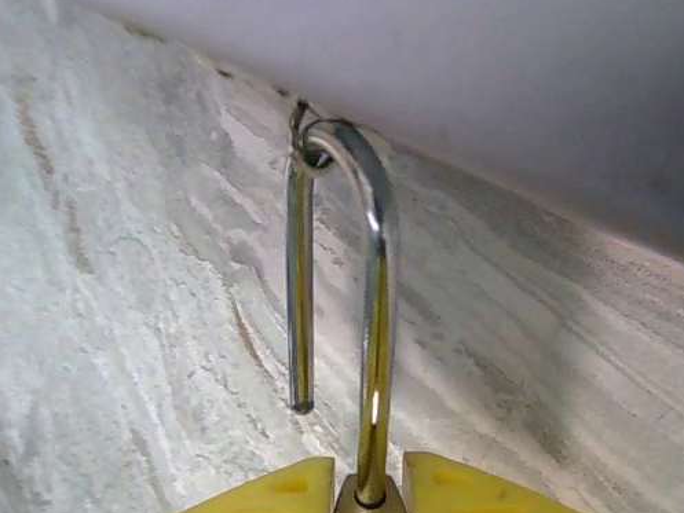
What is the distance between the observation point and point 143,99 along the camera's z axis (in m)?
0.18

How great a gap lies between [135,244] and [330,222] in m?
0.08

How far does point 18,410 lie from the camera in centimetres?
21.6

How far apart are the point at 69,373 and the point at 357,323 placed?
0.13 m

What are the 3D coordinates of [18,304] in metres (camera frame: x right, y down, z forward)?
(-0.134, 0.020, 0.226)

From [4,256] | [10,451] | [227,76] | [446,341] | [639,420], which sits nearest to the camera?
[639,420]

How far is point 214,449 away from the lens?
5.58 inches

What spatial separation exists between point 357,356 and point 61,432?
13.6 cm

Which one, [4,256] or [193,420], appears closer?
[193,420]

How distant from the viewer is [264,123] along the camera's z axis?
0.469ft

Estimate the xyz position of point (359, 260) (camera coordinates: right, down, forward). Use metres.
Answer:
(0.004, 0.001, 0.119)

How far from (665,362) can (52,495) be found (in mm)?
202

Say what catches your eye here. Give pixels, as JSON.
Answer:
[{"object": "padlock", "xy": [375, 361]}]

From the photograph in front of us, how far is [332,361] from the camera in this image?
12.0 centimetres

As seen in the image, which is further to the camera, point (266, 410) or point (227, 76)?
point (227, 76)

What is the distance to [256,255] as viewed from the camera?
0.457ft

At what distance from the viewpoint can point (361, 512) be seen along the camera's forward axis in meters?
0.08

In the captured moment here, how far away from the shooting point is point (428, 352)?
0.346ft
